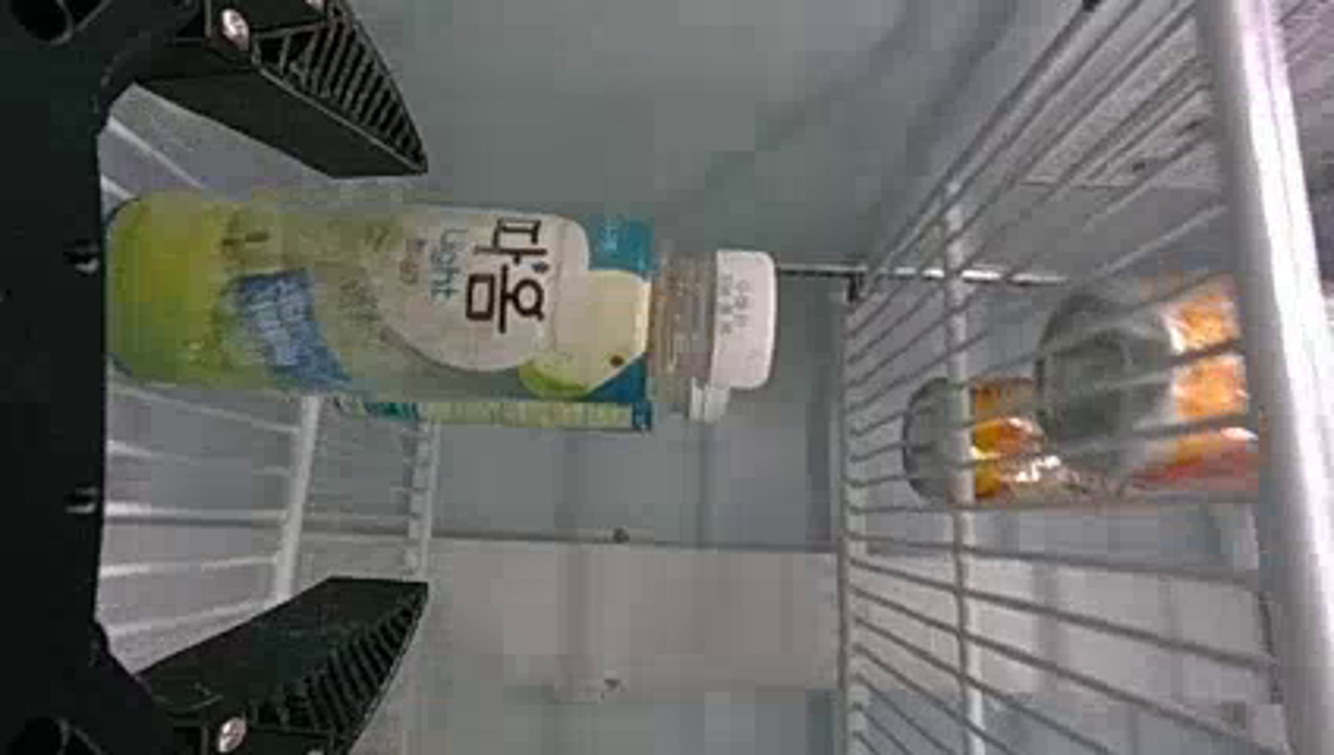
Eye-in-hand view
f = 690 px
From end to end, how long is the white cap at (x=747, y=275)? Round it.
0.04 m

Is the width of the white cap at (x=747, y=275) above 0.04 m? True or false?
false

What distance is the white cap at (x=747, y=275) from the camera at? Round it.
0.19 m

